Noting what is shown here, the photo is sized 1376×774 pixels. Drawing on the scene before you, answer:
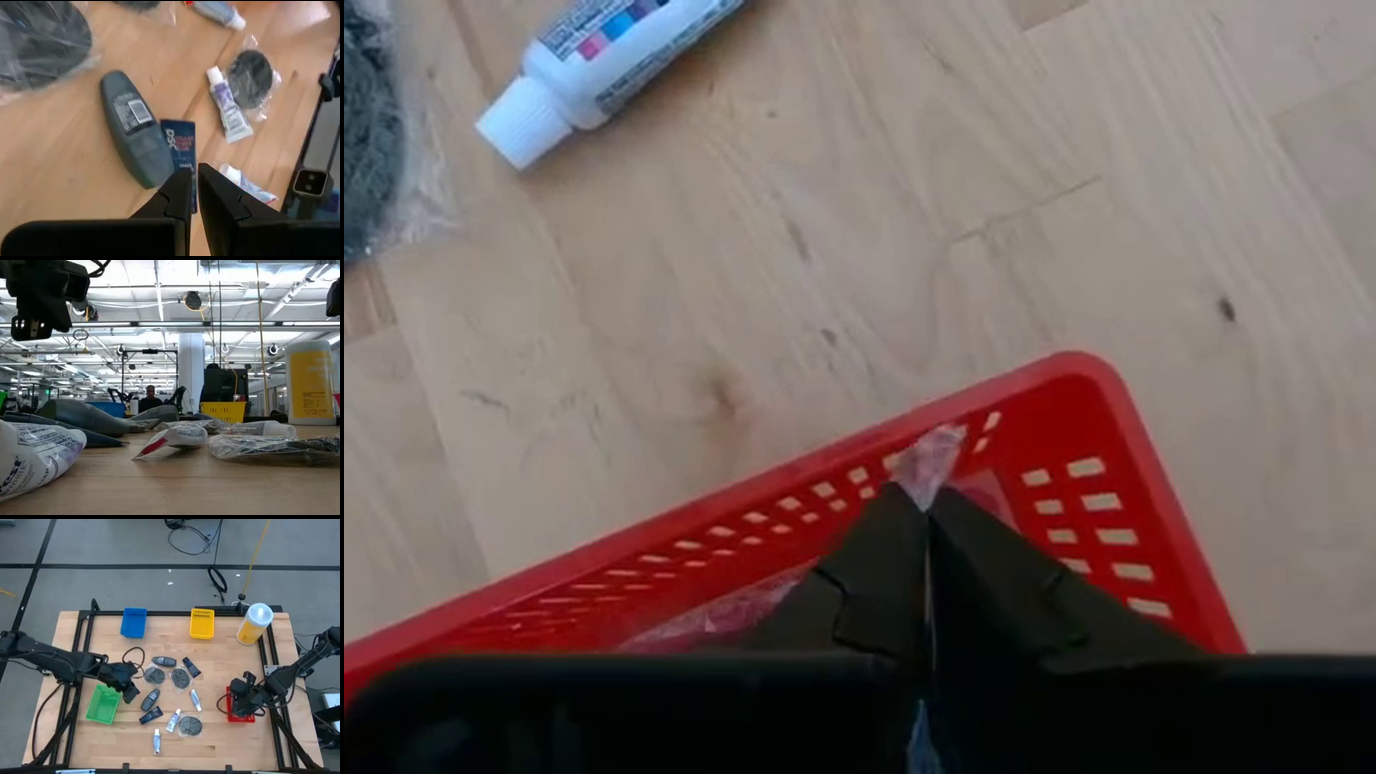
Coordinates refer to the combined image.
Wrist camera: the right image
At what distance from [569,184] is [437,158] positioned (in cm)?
3.9

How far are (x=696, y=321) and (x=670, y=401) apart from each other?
0.022 m

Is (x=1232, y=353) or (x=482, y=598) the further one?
(x=1232, y=353)

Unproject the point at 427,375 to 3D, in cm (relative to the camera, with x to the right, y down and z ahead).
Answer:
(-11.6, -0.3, 18.3)

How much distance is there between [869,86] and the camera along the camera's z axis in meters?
0.191

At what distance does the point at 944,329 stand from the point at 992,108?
6.3 centimetres

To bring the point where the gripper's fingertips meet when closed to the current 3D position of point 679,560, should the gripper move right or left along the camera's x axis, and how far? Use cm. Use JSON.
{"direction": "left", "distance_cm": 4.6}

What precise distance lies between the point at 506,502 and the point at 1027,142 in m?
0.166

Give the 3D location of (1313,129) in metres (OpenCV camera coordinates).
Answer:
(0.120, -0.068, 0.186)

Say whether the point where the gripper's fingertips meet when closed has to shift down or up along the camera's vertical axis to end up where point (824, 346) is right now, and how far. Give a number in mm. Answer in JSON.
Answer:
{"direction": "up", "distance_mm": 30}

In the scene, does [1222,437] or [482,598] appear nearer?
[482,598]

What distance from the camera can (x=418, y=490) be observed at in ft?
0.587

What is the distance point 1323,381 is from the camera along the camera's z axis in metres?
0.177

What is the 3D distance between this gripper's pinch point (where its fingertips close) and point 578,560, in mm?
59

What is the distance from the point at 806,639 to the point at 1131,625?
0.030 m

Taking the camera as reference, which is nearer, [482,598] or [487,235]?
[482,598]

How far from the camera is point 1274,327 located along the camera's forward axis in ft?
0.588

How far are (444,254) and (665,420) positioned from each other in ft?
0.255

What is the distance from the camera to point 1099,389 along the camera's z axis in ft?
0.390

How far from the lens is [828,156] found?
7.43 inches

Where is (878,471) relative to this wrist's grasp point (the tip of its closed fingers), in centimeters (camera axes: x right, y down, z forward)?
(-0.5, -0.4, 2.0)

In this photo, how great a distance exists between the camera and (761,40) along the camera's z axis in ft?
0.637

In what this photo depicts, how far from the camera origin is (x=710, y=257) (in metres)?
0.186

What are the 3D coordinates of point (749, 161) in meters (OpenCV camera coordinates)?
(-0.030, -0.061, 0.189)

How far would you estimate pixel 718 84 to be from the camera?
0.632ft
